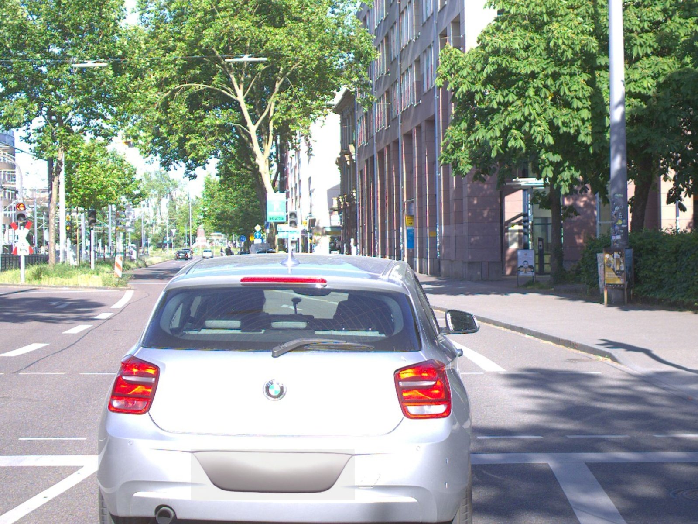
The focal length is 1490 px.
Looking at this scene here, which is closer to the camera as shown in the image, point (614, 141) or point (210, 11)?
point (614, 141)

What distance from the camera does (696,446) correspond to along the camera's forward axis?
11.4 meters

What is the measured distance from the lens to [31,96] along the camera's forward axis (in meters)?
59.7

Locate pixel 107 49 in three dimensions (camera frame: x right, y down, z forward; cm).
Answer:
(-941, -823, 5833)

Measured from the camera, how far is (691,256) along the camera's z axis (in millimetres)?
31524

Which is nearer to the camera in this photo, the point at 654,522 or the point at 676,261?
the point at 654,522

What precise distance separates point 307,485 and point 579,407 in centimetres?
812

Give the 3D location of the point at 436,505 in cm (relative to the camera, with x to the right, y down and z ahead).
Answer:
(38, 104, 642)

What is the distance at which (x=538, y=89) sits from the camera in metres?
35.7

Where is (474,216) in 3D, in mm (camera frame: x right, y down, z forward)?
(5200, -1845, 61701)

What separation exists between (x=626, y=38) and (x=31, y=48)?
31.7 meters

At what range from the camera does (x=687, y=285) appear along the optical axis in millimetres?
31577

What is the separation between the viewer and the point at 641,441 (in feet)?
38.1

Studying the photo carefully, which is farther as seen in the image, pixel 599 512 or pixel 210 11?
pixel 210 11

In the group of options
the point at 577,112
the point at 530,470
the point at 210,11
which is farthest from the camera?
the point at 210,11

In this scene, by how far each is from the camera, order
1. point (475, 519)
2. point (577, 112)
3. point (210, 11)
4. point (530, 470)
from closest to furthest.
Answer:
point (475, 519) → point (530, 470) → point (577, 112) → point (210, 11)

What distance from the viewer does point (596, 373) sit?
698 inches

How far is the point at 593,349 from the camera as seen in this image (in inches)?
853

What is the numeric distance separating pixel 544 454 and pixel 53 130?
54.8m

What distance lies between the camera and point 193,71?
79.1m

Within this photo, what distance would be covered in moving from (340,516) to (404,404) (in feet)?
1.80

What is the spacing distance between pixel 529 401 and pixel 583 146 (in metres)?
22.7

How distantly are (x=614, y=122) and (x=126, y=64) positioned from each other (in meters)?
28.9
